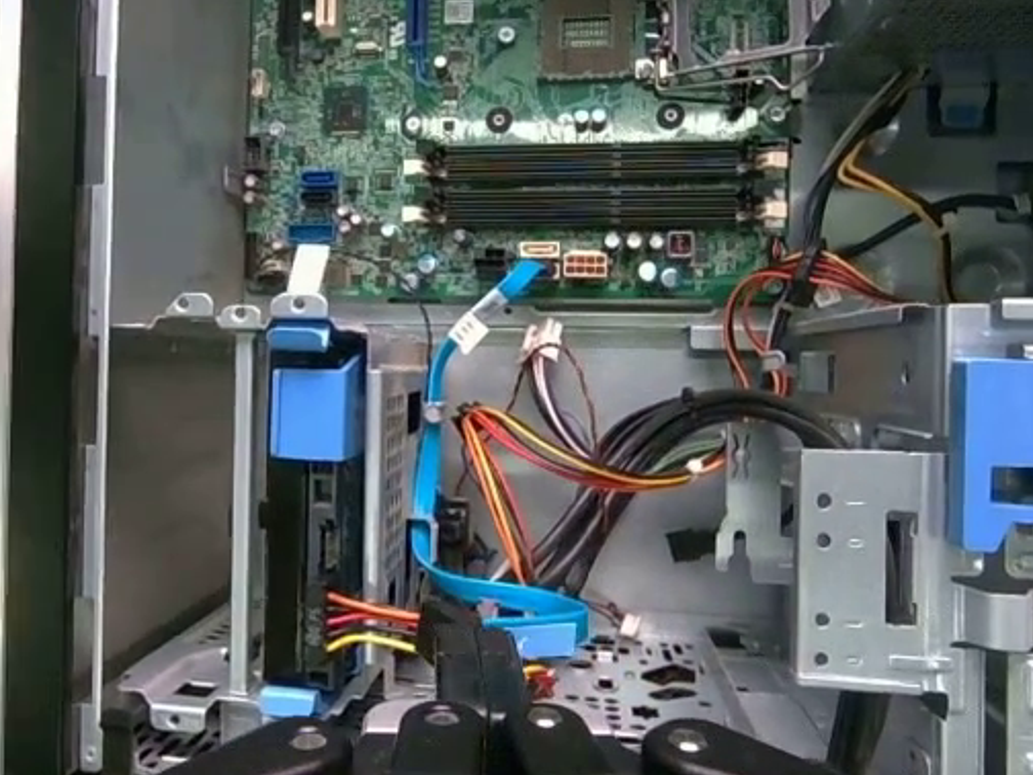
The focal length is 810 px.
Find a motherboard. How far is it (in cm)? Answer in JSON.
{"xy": [521, 52], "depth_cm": 36.8}
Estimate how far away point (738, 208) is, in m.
0.344
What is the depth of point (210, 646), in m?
0.284
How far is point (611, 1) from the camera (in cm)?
35.9
